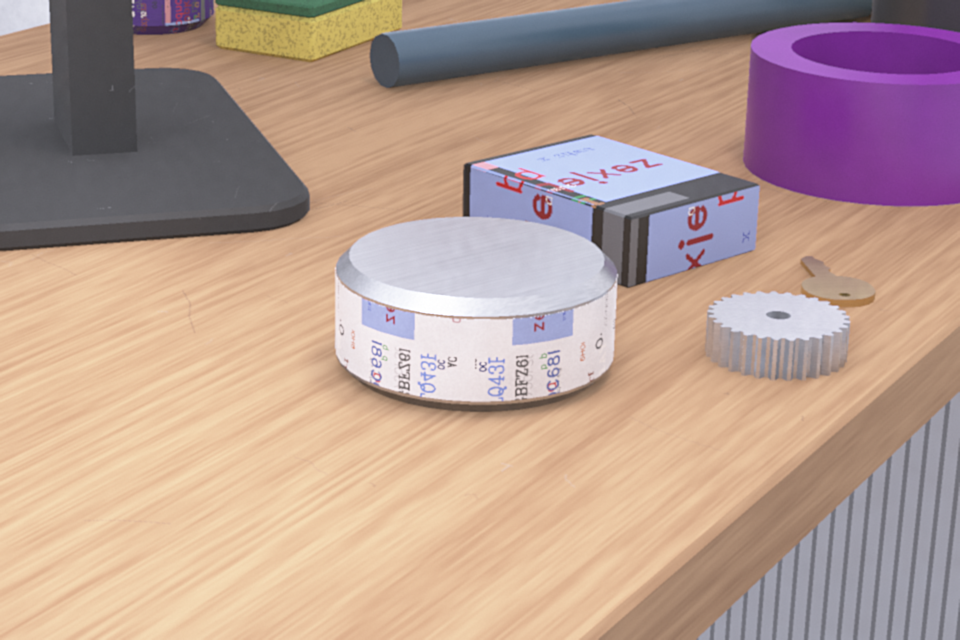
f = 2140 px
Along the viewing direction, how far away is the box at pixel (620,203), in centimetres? 73.0
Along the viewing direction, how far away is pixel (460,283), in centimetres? 61.9
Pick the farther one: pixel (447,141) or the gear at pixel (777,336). pixel (447,141)
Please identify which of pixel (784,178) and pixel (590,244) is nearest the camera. pixel (590,244)
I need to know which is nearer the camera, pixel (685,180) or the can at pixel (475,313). can at pixel (475,313)
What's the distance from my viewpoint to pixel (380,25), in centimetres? 106.8
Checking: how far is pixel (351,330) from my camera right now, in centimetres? 62.9
